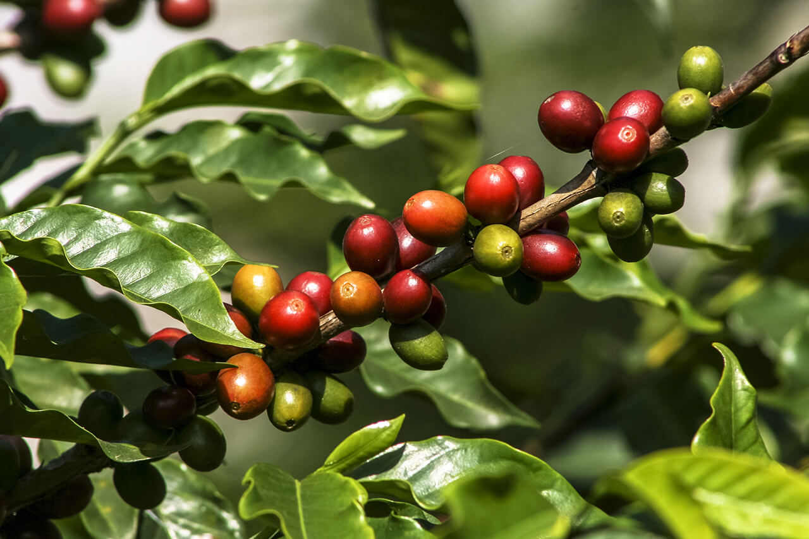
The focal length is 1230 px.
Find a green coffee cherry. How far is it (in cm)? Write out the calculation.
Location: (291, 402)
Endpoints: (285, 431), (296, 372)
Size in the image = √((296 − 285)² + (431 − 372)²) = 60 px
Physical size ≈ 1.5 cm
Depth = focal length × physical size ÷ size in the image = 1230 × 1.5 ÷ 60 = 30.8 cm
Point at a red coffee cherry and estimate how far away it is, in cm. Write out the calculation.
Location: (371, 246)
Endpoints: (363, 215), (380, 278)
Size in the image = √((380 − 363)² + (278 − 215)²) = 65 px
Physical size ≈ 1.6 cm
Depth = focal length × physical size ÷ size in the image = 1230 × 1.6 ÷ 65 = 30.3 cm
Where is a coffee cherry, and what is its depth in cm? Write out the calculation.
Location: (435, 218)
Endpoints: (404, 206), (465, 228)
Size in the image = √((465 − 404)² + (228 − 206)²) = 65 px
Physical size ≈ 1.5 cm
Depth = focal length × physical size ÷ size in the image = 1230 × 1.5 ÷ 65 = 28.4 cm
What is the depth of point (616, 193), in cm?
28.2
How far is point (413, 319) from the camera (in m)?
0.294
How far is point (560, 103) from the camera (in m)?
0.286
